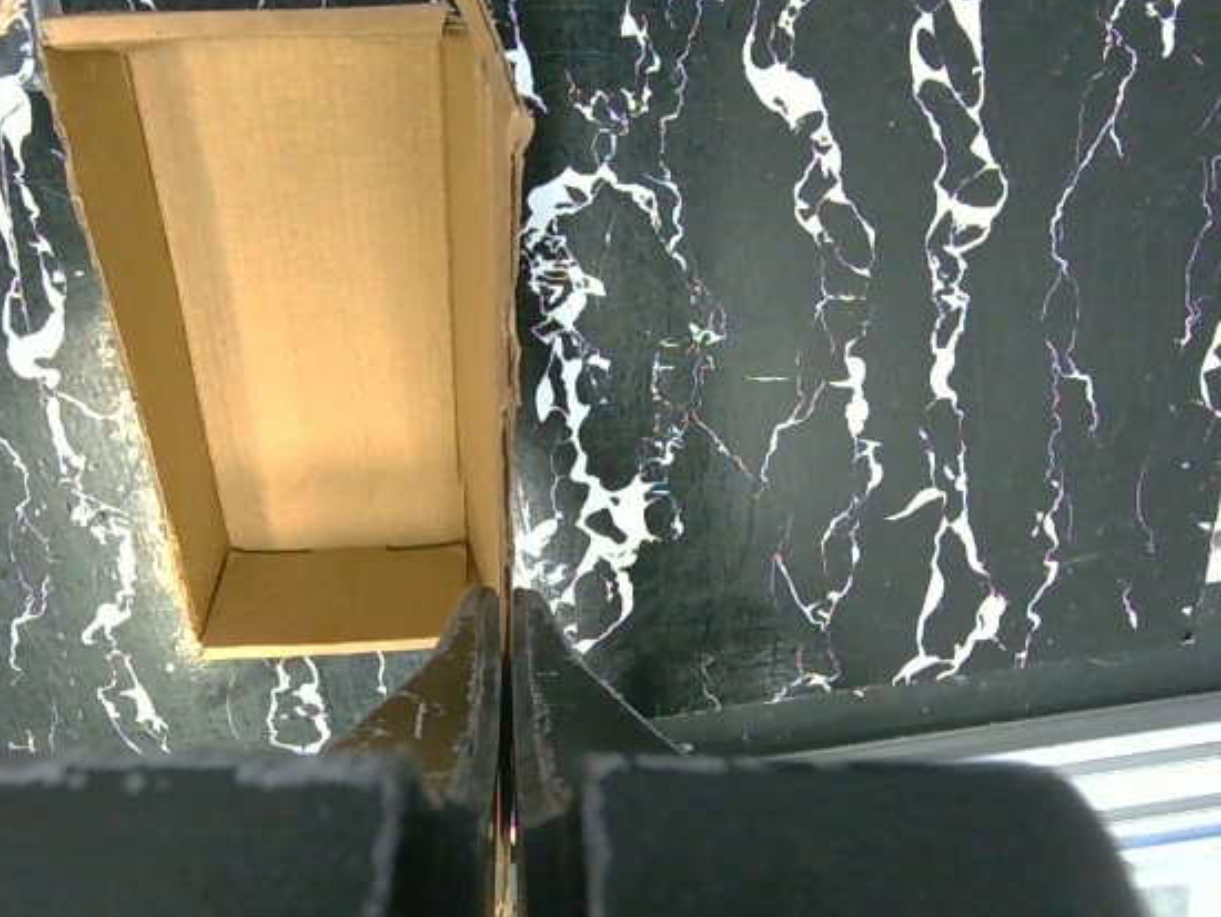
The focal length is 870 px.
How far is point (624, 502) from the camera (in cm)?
32.7
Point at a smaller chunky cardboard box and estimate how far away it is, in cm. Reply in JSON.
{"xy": [296, 178], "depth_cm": 25.9}
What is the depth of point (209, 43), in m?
0.238
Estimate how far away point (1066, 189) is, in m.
0.300
